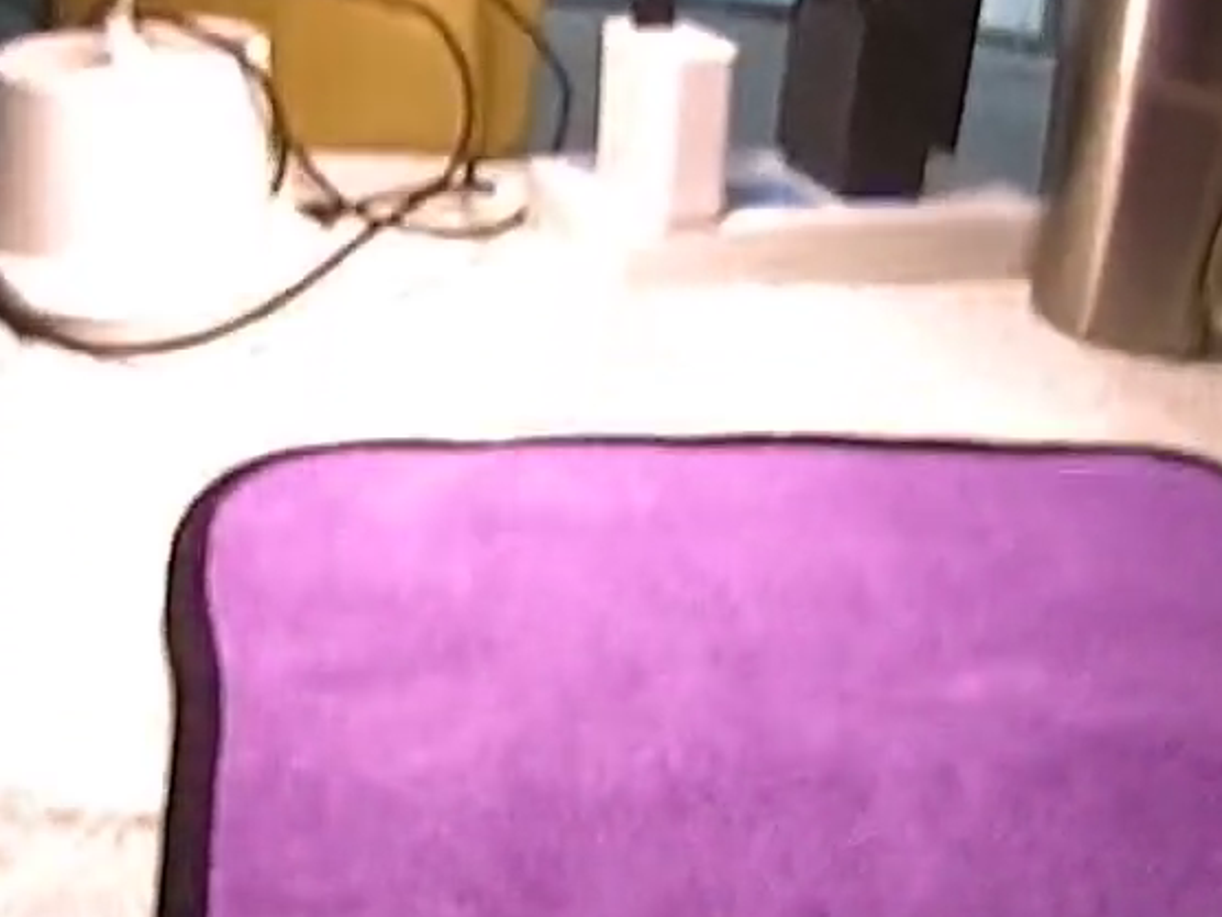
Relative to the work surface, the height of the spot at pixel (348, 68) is 1.9 in.
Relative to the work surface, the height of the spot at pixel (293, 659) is 0.0 in.
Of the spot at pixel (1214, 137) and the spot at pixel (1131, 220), the spot at pixel (1214, 137) is higher.
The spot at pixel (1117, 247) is 1.5 in above the work surface.
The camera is 6.7 in above the work surface.
